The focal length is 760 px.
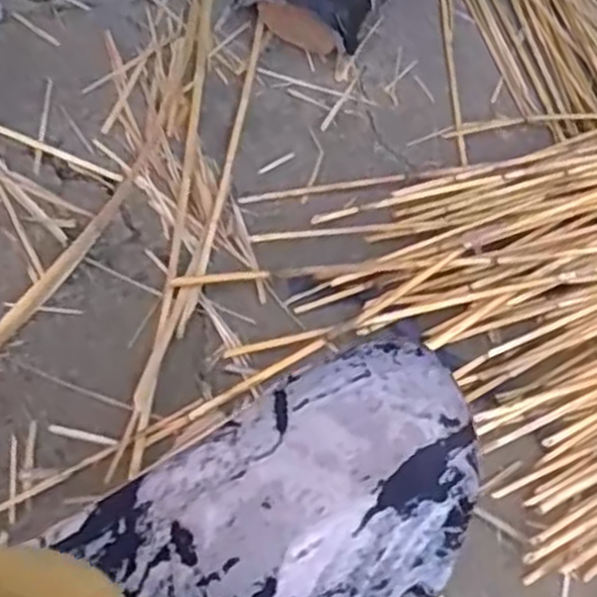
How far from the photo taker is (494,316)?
2.825 feet

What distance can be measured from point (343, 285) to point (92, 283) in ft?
0.914

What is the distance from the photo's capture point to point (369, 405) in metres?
0.374

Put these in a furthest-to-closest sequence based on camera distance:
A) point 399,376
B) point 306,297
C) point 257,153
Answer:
1. point 257,153
2. point 306,297
3. point 399,376

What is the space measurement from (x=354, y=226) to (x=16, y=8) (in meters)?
0.523

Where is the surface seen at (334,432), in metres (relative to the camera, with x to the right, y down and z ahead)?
(0.017, 0.063, 0.369)

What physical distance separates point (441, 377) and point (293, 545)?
0.357ft

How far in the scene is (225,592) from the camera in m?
0.359

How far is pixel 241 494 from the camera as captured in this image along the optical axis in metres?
0.364

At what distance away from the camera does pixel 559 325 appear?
85.9 centimetres

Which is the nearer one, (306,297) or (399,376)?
(399,376)

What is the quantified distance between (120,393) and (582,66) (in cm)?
78.0

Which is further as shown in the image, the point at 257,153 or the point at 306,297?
the point at 257,153

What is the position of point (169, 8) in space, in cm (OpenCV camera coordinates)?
(-17.9, -40.5, 105.8)

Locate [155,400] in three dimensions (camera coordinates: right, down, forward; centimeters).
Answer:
(-15.0, 10.7, 83.5)

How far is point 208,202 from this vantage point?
0.923m

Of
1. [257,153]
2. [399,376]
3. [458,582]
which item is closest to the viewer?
[399,376]

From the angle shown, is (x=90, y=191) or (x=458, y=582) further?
(x=90, y=191)

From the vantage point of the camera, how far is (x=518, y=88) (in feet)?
3.465

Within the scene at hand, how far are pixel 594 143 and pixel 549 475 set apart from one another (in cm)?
42.2

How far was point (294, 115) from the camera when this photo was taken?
0.998 meters

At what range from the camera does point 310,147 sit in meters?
0.979

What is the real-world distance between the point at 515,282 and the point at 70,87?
595mm
